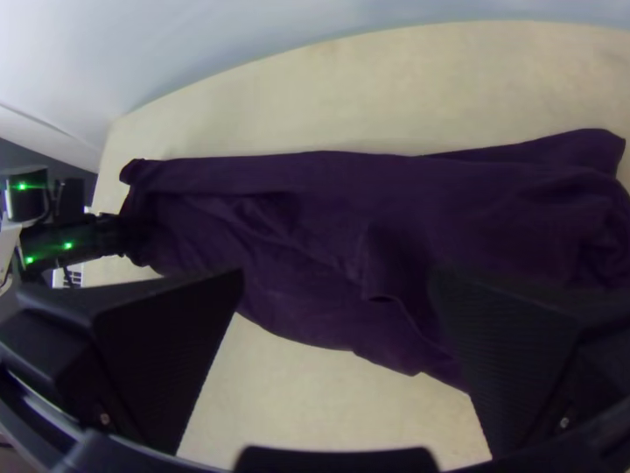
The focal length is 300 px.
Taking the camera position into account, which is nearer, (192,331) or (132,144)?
(192,331)

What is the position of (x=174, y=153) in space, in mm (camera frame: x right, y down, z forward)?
(-203, -112, 385)

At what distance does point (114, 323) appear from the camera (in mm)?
48

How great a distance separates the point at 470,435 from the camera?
0.167 metres

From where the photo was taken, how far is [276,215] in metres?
0.225

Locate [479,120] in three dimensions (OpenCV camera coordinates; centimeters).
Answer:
(12.6, -8.7, 19.4)

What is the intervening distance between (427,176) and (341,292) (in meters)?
0.094

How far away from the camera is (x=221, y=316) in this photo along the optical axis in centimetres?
9.0

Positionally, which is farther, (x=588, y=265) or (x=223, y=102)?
(x=223, y=102)

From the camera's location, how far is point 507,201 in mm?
136

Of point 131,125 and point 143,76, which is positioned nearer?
point 143,76

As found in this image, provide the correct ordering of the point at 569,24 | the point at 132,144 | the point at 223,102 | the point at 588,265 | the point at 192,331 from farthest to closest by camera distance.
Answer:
the point at 132,144 > the point at 223,102 > the point at 569,24 > the point at 588,265 > the point at 192,331

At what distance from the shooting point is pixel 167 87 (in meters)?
0.448

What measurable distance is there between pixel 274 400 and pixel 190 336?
22.2 cm

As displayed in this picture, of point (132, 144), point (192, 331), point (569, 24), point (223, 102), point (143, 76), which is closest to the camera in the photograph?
point (192, 331)

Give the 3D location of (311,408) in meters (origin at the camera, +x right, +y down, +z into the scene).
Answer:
(-0.006, 0.152, 0.234)

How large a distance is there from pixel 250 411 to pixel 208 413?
2.88 inches

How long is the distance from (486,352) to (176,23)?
44.9 centimetres

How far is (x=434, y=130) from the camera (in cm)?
21.2

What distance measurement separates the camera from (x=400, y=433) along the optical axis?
0.194 m

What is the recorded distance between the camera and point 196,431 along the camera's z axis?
0.303 m

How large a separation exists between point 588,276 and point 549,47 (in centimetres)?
19.7

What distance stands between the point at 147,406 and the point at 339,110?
26.2 cm
